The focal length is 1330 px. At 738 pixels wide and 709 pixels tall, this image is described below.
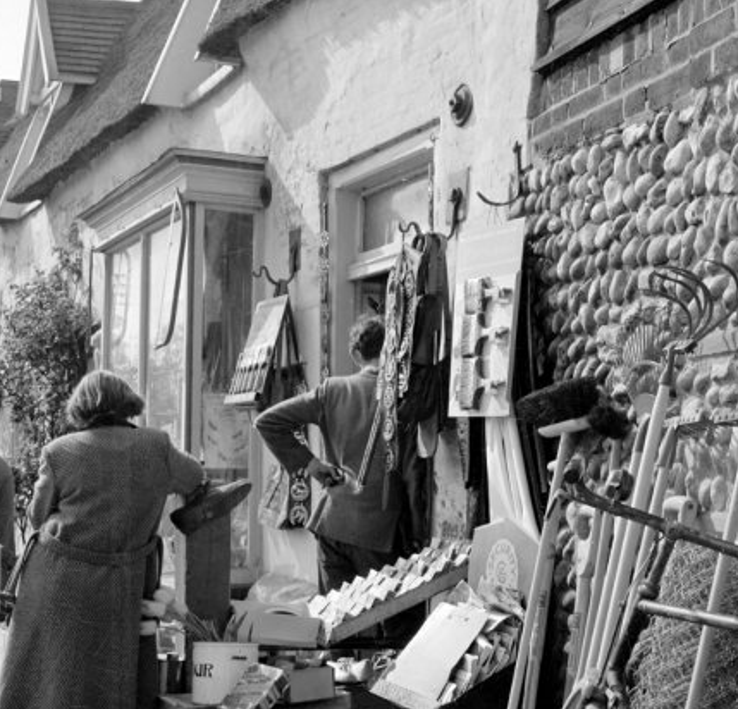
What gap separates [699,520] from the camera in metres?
4.36

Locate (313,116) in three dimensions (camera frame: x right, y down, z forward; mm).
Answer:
(-327, -1408, 7944)

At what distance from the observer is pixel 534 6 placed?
577cm

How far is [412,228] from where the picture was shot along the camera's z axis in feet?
22.0

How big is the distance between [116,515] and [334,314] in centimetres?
286

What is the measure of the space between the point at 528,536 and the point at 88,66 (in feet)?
35.5

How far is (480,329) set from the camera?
5695 mm

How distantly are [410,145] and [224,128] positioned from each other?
2639 millimetres

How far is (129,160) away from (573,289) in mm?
6852

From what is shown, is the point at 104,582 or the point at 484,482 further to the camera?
the point at 484,482

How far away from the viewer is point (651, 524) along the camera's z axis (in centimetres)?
323

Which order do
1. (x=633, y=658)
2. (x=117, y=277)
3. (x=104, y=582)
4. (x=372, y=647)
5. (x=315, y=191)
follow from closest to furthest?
(x=633, y=658) → (x=104, y=582) → (x=372, y=647) → (x=315, y=191) → (x=117, y=277)

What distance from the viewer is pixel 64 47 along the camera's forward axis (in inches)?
586

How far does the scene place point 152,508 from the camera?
506cm

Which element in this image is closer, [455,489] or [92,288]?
[455,489]

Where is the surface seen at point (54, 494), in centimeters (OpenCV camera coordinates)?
(-119, 53, 497)

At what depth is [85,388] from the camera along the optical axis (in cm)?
506

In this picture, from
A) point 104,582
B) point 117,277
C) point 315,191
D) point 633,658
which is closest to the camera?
point 633,658

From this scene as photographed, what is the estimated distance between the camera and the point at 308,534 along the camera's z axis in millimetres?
7687

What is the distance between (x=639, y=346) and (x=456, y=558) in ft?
4.59

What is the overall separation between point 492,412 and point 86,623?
1.88m

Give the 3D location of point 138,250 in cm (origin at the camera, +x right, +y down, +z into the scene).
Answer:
(-166, -75, 958)

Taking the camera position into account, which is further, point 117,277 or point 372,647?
point 117,277
